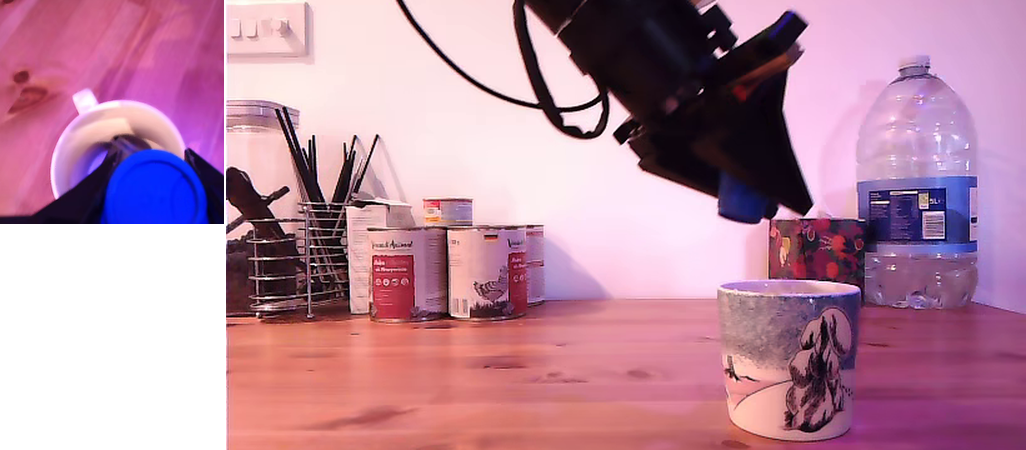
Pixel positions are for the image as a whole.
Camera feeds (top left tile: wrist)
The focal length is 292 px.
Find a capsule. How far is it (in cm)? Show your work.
Location: (155, 199)
Opposite edges: (104, 198), (206, 198)
Size in the image = 206 − 104 = 102 px
Real size ≈ 2.9 cm
Distance = focal length × real size / size in the image = 292 × 2.9 / 102 = 8.3 cm
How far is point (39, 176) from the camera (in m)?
0.249
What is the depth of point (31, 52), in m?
0.304
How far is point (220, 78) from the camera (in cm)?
29.5
